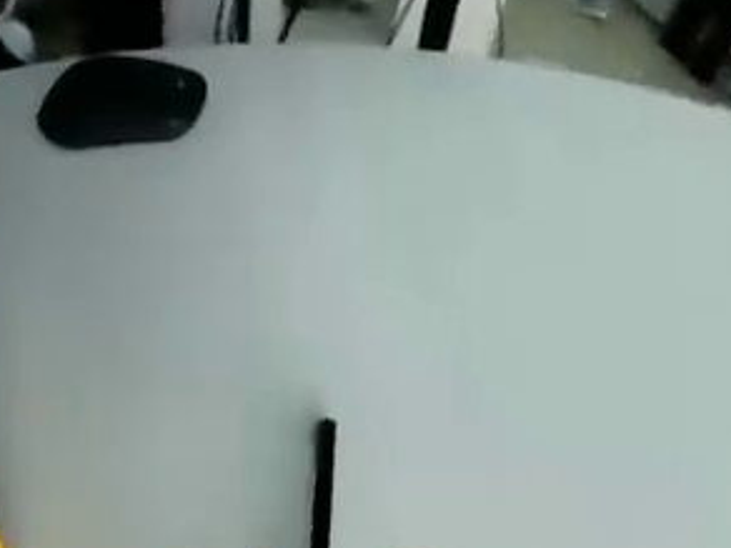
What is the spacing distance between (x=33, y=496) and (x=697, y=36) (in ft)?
11.65

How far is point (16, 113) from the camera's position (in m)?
0.27

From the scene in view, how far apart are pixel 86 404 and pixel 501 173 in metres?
0.25

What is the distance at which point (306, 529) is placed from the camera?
0.531 feet

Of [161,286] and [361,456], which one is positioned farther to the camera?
[161,286]

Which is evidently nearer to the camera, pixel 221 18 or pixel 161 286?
pixel 161 286

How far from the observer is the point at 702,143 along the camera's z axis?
40.7cm

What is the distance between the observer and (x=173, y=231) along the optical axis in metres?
0.23

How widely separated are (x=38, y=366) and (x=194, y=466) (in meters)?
0.08

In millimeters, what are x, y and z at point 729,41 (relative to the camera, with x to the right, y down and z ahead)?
(2091, -1332, 2262)

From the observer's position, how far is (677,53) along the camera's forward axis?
2.72 meters

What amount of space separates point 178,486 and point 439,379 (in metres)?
0.11

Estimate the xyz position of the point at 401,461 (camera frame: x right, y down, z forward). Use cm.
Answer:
(1.4, 6.8, 18.4)

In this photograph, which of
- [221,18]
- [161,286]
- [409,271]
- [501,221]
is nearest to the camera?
[161,286]

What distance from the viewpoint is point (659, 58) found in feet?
8.49

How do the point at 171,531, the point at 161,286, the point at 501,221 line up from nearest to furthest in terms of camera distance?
1. the point at 171,531
2. the point at 161,286
3. the point at 501,221

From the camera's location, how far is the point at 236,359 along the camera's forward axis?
0.20 meters

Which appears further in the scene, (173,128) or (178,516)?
(173,128)

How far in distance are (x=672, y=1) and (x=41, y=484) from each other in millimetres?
3936

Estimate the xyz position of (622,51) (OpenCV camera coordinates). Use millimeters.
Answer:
(1429, -1227, 2488)

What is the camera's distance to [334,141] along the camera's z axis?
0.957 ft

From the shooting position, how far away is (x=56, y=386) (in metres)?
0.17

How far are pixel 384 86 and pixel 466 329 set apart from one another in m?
0.19
